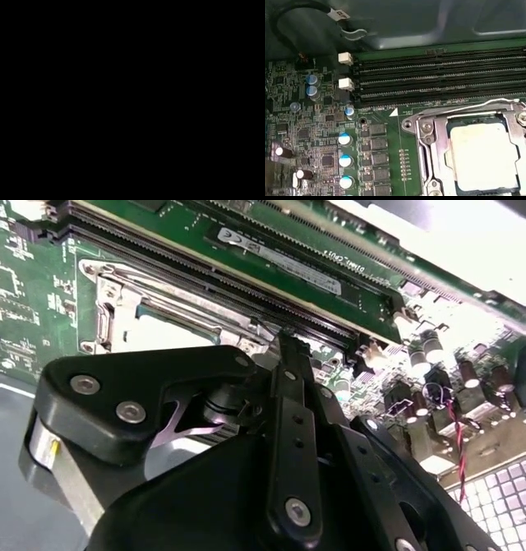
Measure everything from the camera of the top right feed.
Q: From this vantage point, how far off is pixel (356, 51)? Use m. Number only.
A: 0.207
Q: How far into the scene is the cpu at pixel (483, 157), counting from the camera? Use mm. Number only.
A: 169
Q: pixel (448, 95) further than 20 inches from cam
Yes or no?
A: no
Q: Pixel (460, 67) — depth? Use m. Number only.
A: 0.198
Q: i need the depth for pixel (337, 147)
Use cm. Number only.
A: 18.1
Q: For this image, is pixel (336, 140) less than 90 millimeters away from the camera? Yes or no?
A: no
